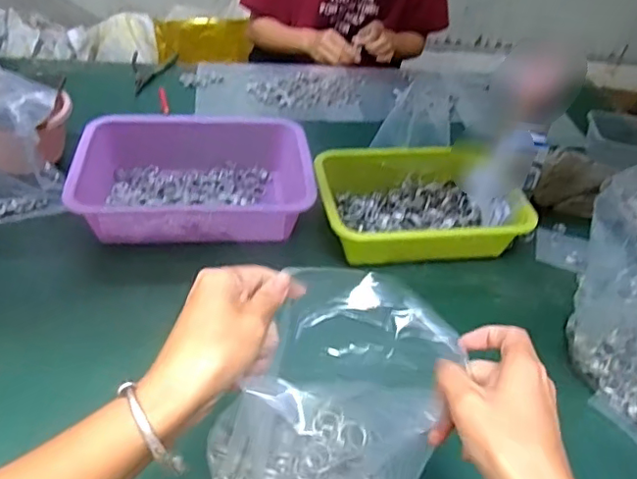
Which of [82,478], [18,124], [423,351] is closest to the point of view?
[82,478]

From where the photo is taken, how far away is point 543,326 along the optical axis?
68.1 centimetres

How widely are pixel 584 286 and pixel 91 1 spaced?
1.783 metres

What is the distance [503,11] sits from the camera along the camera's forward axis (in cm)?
215.3

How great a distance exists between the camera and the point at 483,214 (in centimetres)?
81.0

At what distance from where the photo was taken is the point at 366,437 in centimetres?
44.8

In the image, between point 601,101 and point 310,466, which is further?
point 601,101

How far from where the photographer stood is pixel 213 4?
6.484 ft

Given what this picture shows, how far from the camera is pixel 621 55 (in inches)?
91.37

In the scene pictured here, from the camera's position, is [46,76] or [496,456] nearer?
[496,456]

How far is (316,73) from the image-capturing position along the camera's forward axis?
1.157 meters

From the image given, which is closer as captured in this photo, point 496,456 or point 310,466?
point 496,456

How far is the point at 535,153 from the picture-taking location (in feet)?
2.628

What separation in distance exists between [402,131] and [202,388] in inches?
23.29

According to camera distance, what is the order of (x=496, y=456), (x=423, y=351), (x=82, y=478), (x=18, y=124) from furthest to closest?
(x=18, y=124)
(x=423, y=351)
(x=496, y=456)
(x=82, y=478)

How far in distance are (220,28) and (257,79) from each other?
574mm

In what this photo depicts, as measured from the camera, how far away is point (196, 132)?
85.0 centimetres

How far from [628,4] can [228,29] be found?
1.570 meters

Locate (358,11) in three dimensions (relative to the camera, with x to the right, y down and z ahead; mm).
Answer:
(91, -522, 1308)

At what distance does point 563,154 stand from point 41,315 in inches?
32.46

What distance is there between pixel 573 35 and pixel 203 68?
1.739 metres

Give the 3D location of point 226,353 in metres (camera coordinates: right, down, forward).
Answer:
(-0.051, 0.064, 0.319)

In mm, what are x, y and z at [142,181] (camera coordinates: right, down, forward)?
(-252, -84, 817)
